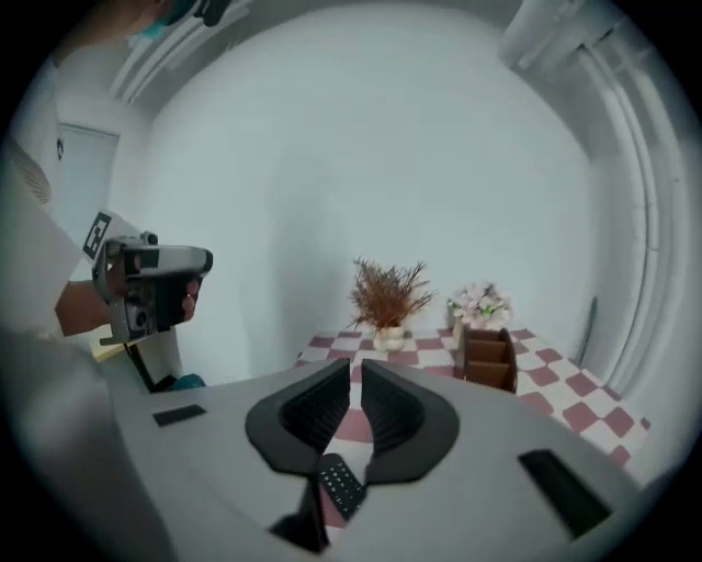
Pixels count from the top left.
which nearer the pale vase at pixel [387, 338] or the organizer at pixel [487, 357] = organizer
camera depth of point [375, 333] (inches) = 19
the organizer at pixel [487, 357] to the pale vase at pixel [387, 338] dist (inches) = 10
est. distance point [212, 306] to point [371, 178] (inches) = 37
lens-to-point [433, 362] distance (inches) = 16
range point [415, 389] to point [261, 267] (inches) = 27
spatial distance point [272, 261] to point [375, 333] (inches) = 18
